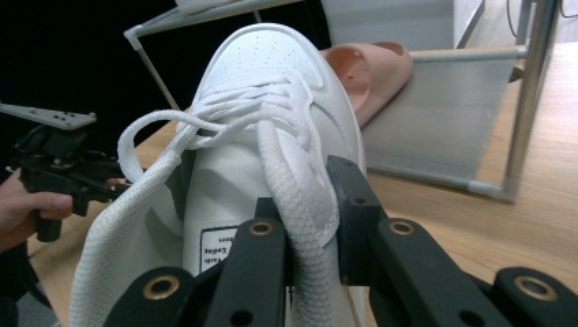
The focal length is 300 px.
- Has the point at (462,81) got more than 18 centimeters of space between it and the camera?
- Yes
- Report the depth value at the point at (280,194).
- Its depth is about 7.6 centimeters.
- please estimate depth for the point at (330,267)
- Somewhere near 7.4 centimeters.
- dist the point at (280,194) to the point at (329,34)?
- It's about 202.8 centimeters.
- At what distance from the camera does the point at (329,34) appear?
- Depth: 190.5 centimeters.
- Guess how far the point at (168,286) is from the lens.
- That's 5.6 centimeters.
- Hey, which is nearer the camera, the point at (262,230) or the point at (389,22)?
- Closer: the point at (262,230)
